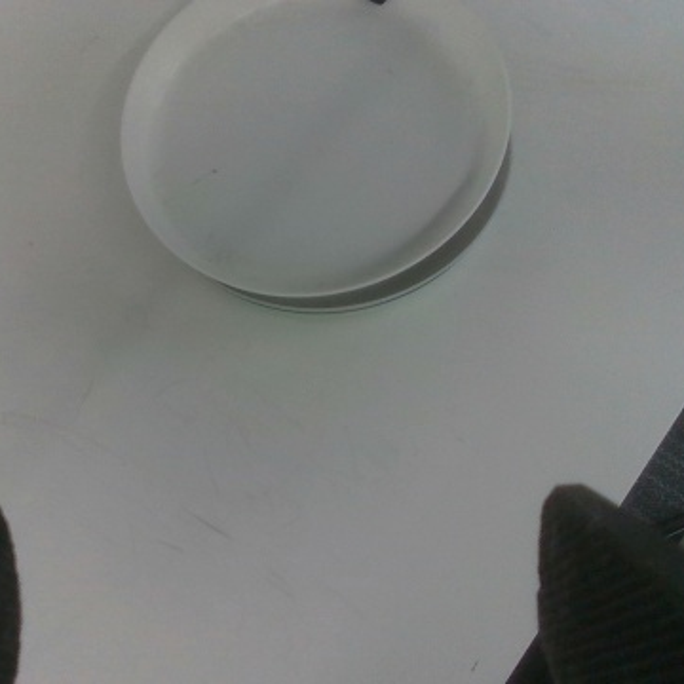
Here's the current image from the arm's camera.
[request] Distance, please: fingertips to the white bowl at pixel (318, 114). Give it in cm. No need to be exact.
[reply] 38 cm.
